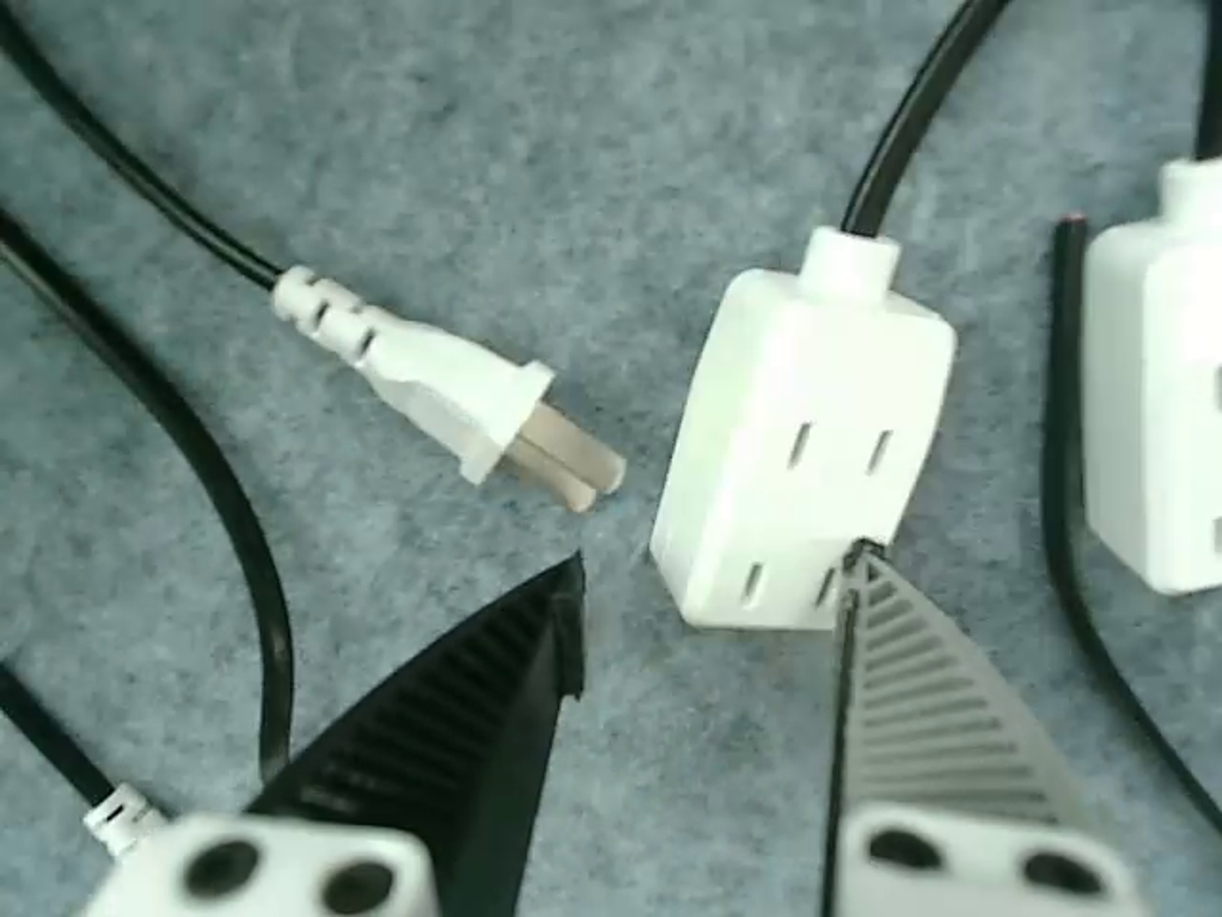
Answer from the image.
Could you tell me how long the white plastic socket block at x=816, y=392 is in the real world? Measure in centimeters. Digits only. 5.6
Would a 5.6 cm slot accommodate the white plastic socket block at x=816, y=392 widthwise? Yes.
Estimate how far from the lens the white plastic socket block at x=816, y=392 is. Measure in centimeters. Digits only. 11.0
Estimate the camera's range to the white two-prong plug at x=478, y=402. Measure in centimeters. Digits only. 11.5
